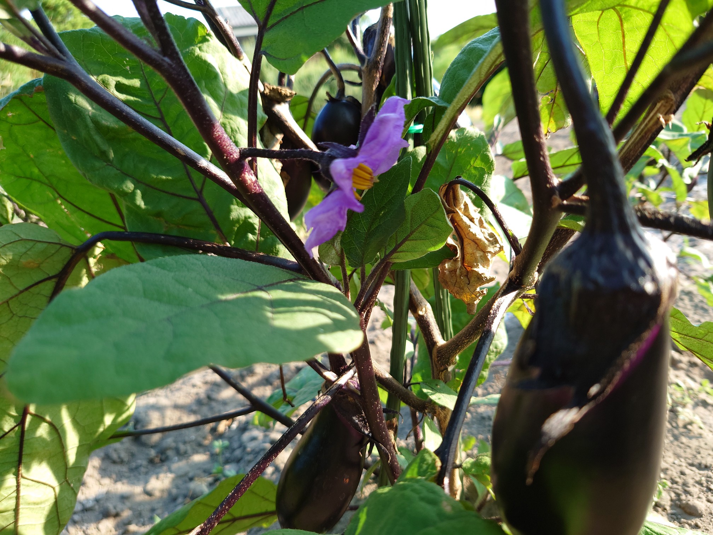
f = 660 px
sensor-to-purple eggplant fruit at pixel (338, 121) distance (cm) = 41
distance from camera to the thick plant stem at pixel (470, 384) (cm) = 22
camera depth of the withered leaf at pixel (467, 249) (cm) = 32
estimated depth of the point at (615, 194) (cm) = 15
